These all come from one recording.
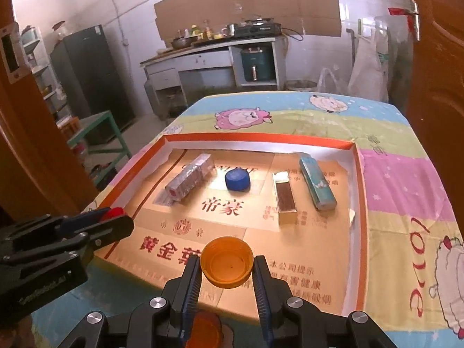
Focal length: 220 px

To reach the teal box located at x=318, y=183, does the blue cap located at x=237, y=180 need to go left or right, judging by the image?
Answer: right
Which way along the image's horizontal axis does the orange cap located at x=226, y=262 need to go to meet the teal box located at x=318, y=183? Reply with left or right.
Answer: right
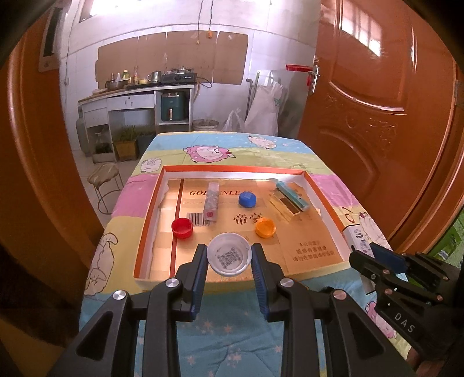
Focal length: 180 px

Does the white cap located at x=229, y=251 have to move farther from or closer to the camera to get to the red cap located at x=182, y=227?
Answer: farther
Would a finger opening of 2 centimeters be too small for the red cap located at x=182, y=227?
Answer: Yes
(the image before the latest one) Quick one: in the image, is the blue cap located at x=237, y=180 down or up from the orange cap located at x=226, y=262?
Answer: up
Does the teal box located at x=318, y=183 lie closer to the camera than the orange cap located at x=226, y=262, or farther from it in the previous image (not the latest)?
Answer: farther
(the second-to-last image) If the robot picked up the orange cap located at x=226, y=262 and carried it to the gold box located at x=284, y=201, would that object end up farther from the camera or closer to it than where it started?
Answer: farther
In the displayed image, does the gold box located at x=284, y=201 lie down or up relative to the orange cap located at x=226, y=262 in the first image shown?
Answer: up
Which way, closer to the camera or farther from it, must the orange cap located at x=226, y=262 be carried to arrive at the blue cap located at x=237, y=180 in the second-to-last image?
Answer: farther
